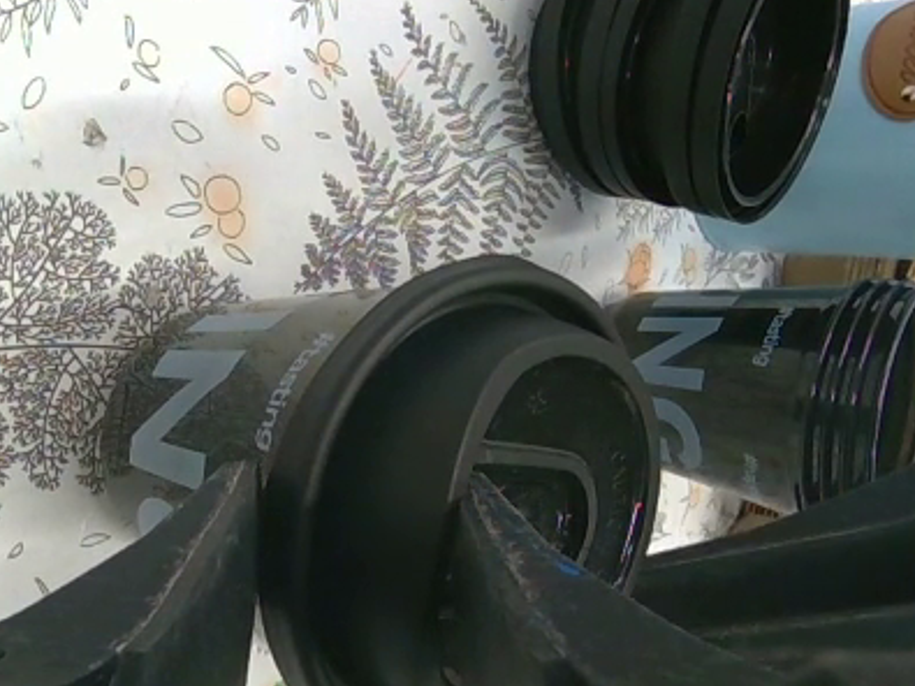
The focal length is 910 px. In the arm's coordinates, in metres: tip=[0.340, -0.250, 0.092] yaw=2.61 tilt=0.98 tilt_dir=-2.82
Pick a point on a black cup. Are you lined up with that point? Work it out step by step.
Black cup: at (367, 397)
Spot straight below the gripper: (179, 434)
Error right in the picture ≈ -0.002 m
Error up in the picture ≈ 0.017 m
Picture right, in the arm's axes = (cos(yaw), sin(yaw)) = (cos(2.61), sin(2.61)) = (-0.862, 0.507)
Picture up, in the arm's axes = (-sin(yaw), cos(yaw)) = (-0.507, -0.862)
Move = error right × picture right + error up × picture up = -0.002 × (-0.862, 0.507) + 0.017 × (-0.507, -0.862) = (-0.007, -0.016) m
New position = tip + move = (0.340, -0.250) + (-0.007, -0.016) = (0.333, -0.266) m
Length of the move = √((-0.007)² + (-0.016)²) = 0.017 m
Lined up (within 0.02 m)? 0.017 < 0.02, so yes
